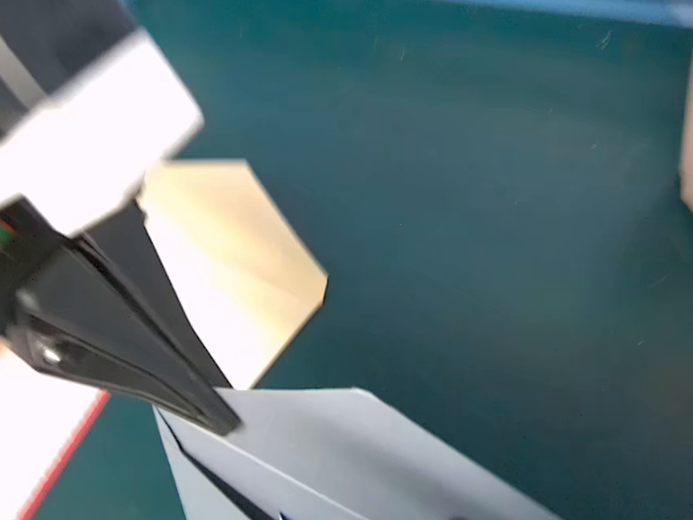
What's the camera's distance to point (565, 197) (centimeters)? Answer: 43.1 cm
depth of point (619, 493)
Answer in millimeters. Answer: 310 mm
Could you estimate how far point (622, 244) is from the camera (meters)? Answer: 0.400 m
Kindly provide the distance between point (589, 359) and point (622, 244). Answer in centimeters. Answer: 8.9 cm
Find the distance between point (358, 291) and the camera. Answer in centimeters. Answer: 40.8 cm
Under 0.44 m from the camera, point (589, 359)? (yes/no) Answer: yes
